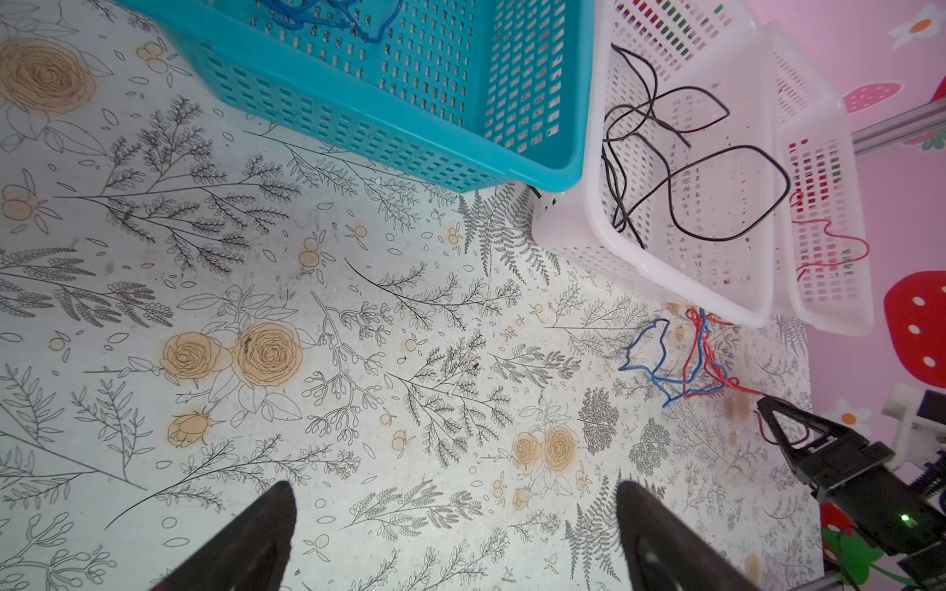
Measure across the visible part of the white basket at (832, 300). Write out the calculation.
Physical size ≈ 35.4 cm
Opposite edges: (807, 57), (825, 330)
Size in the image = √((825 - 807)² + (330 - 57)²) = 274 px
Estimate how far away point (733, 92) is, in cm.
38.9
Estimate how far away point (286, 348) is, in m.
0.220
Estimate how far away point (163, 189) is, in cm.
19.9
